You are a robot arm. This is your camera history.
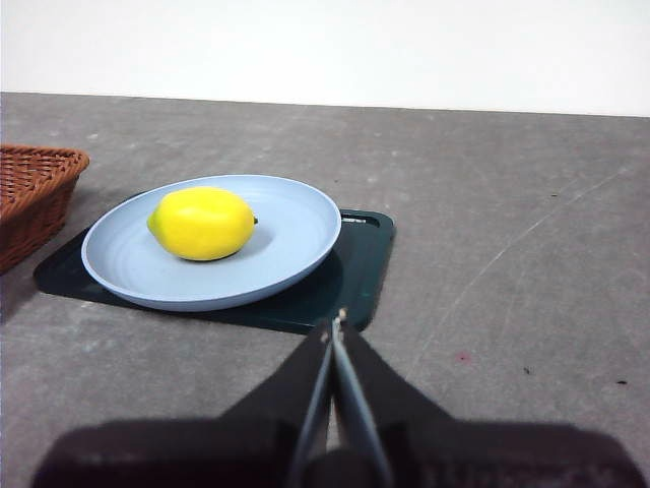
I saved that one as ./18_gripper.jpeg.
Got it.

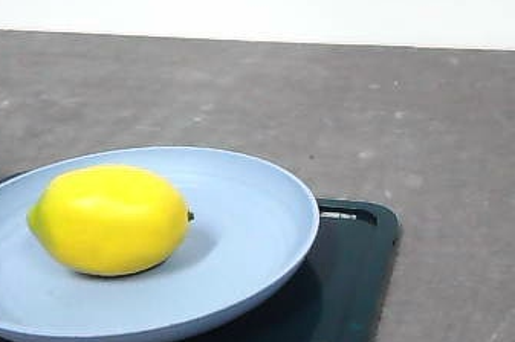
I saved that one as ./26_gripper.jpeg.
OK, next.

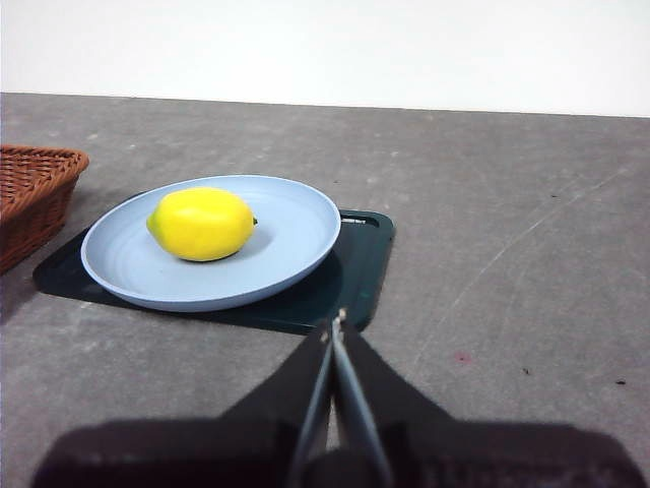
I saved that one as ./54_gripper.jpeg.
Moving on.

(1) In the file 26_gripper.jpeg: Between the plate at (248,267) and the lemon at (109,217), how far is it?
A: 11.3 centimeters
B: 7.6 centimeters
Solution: B
